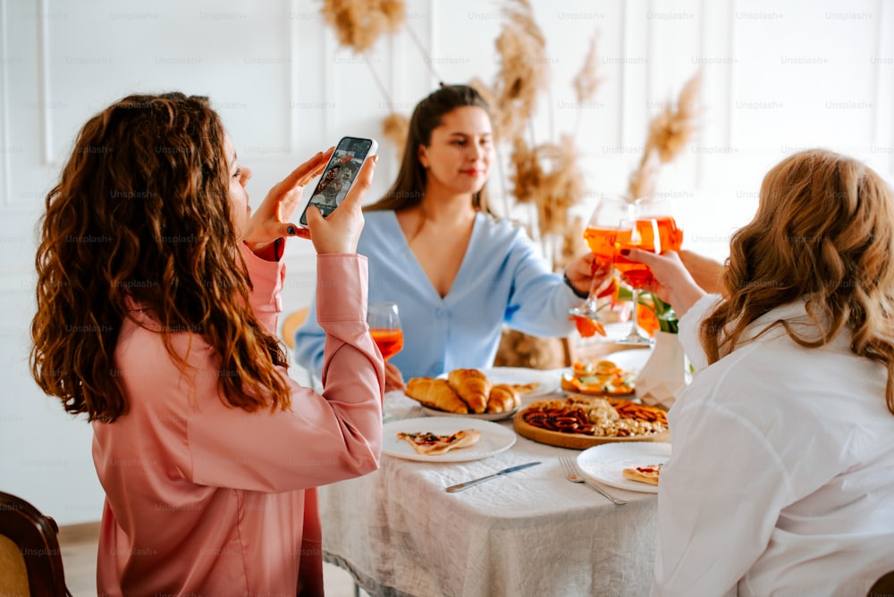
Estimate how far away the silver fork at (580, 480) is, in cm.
143.5
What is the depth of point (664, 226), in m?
1.724
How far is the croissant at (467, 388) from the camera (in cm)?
181.5
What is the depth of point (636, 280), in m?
1.737
